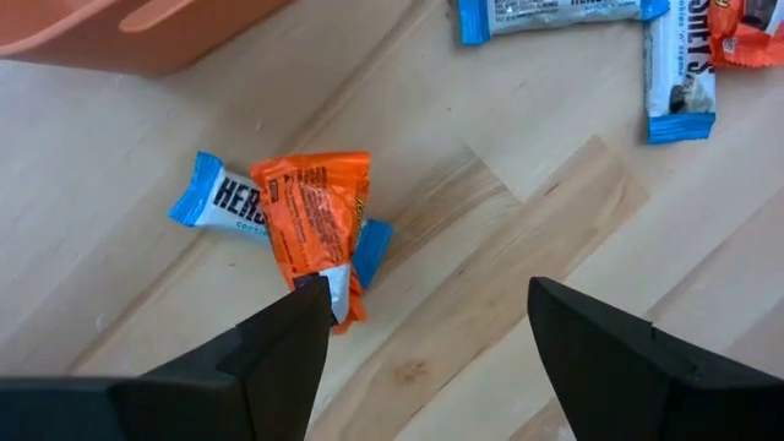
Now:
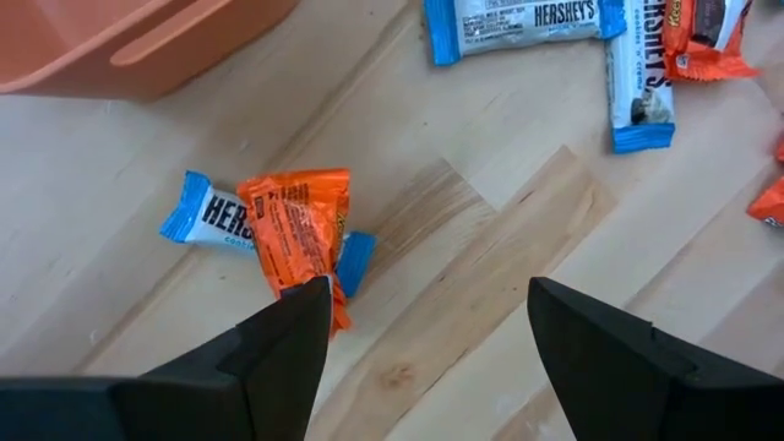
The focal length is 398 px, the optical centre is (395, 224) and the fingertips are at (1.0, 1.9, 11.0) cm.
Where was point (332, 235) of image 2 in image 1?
[351, 222]
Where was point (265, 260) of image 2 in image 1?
[278, 246]
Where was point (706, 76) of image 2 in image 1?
[754, 62]
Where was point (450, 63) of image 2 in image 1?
[478, 42]
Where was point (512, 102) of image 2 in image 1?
[542, 86]
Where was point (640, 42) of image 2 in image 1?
[683, 24]
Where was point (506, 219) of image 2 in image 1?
[530, 211]
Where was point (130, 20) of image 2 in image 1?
out of view
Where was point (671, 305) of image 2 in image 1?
[702, 306]
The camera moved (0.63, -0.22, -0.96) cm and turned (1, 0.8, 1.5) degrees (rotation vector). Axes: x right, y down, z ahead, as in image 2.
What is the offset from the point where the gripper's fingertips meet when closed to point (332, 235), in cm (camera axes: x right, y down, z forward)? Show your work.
Match in image 1: (351, 222)
Lens distortion: small
Corrected for the turn = (351, 222) rotated by (-1, -0.8, -1.5) degrees = (345, 230)
Disparity in x = 345 - 332 = 13 px
Pixels from centre = 345 - 395 = -50 px
Depth = (focal length * move right - pixels from centre * move ahead) / disparity = (398 * 0.63 - (-50) * (-0.96)) / 13 = (250.74 - 48) / 13 = 202.74 / 13 = 15.6 cm
Right of the camera = (x - centre x) * depth / focal length = (332 - 395) * 15.6 / 398 = -2.5 cm
Down from the camera = (y - centre y) * depth / focal length = (235 - 224) * 15.6 / 398 = 0.4 cm
Offset = (right, down, depth) - fingertips = (-2.5, 0.4, 15.6) - (1.0, 1.9, 11.0) = (-3.5, -1.5, 4.6) cm
Between the fingers? no
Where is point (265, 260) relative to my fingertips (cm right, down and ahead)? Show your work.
Match in image 1: (278, 246)
Lens distortion: small
Corrected for the turn = (278, 246) rotated by (-1, -0.8, -1.5) degrees = (273, 256)
Disparity in x = 273 - 265 = 8 px, too small to triangulate
Depth ≈ 17.5 cm
Right of the camera = (x - centre x) * depth / focal length = (265 - 395) * 17.5 / 398 = -5.7 cm
Down from the camera = (y - centre y) * depth / focal length = (260 - 224) * 17.5 / 398 = 1.6 cm
Offset = (right, down, depth) - fingertips = (-5.7, 1.6, 17.5) - (1.0, 1.9, 11.0) = (-6.7, -0.3, 6.5) cm
Between the fingers? no
